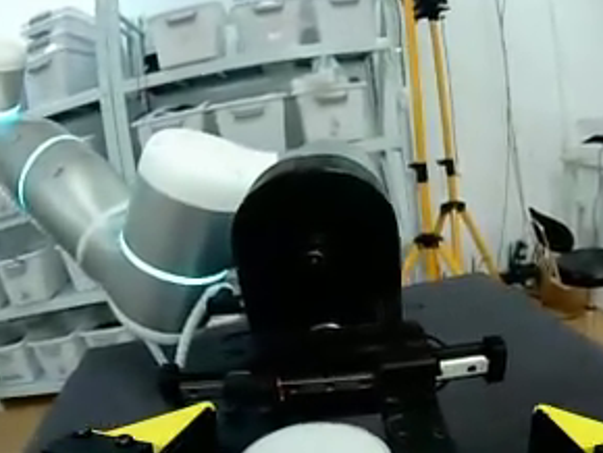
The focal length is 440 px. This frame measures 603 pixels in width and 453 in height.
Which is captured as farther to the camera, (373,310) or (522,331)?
(522,331)

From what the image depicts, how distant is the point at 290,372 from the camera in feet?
0.55

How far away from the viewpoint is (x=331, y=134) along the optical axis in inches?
66.97

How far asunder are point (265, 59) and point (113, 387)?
1.45 m

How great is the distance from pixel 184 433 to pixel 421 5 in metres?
2.00

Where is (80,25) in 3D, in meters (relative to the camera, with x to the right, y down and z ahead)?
(-0.987, -0.864, 1.583)

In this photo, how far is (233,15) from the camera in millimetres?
1647

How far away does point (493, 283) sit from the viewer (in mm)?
642

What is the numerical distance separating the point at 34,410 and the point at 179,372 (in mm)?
2147

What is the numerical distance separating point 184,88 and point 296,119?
1.962ft

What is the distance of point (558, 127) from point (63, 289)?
280.3 centimetres

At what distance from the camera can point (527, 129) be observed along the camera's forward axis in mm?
2268

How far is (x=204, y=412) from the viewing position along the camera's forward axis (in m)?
0.11

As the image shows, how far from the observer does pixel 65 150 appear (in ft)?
1.33

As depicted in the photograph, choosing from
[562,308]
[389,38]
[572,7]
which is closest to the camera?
[389,38]

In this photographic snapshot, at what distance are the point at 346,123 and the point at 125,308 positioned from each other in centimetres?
146.1

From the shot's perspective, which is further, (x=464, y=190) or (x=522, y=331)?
(x=464, y=190)

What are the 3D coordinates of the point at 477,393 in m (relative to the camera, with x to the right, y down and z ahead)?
(0.172, 0.167, 0.389)

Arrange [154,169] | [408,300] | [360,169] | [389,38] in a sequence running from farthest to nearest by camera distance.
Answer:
[389,38] → [408,300] → [154,169] → [360,169]

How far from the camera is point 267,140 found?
5.453 ft

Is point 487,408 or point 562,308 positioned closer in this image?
point 487,408

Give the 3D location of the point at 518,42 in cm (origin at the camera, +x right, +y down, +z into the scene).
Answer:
(120.6, -110.2, 216.0)

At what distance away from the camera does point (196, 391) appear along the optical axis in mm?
176
